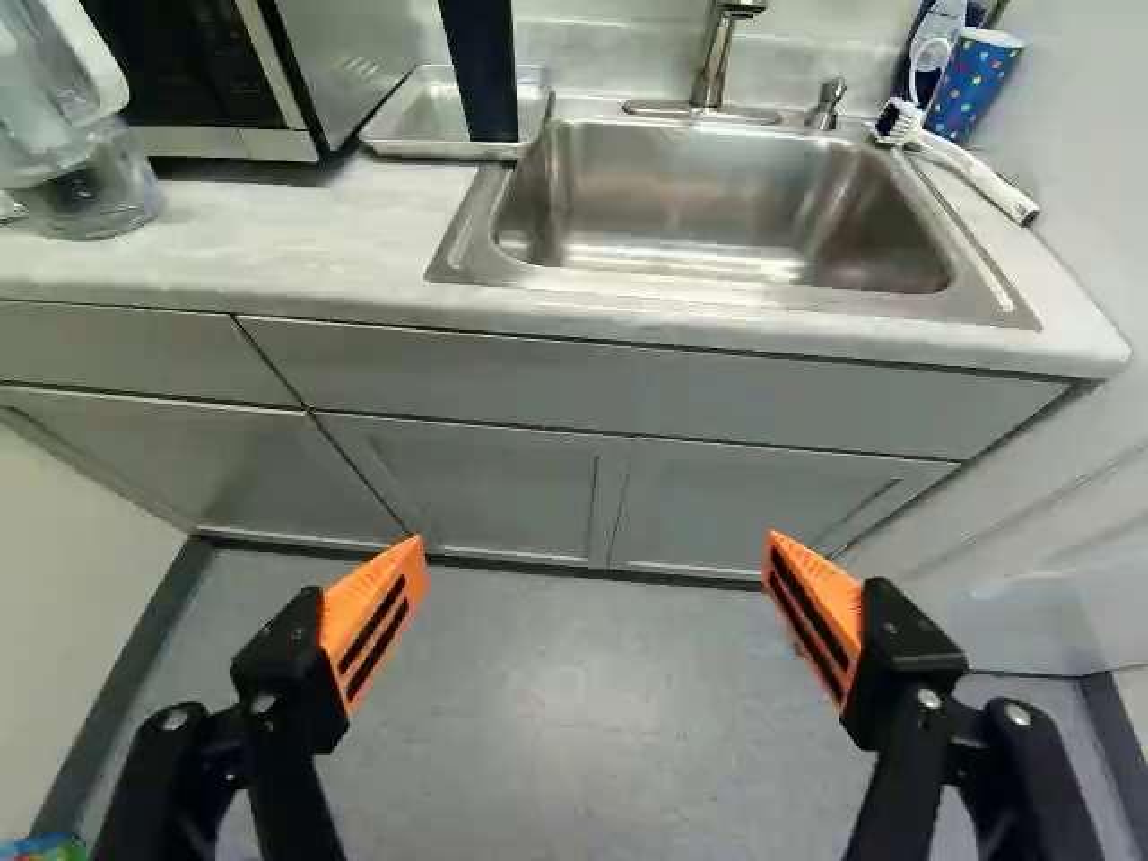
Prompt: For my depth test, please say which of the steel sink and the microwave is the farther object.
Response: the steel sink

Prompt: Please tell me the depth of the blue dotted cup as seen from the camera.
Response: 56.9 cm

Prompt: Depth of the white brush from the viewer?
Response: 59.3 cm

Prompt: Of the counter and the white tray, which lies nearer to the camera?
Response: the counter

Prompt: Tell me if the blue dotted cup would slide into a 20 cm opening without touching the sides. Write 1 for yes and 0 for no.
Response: 1

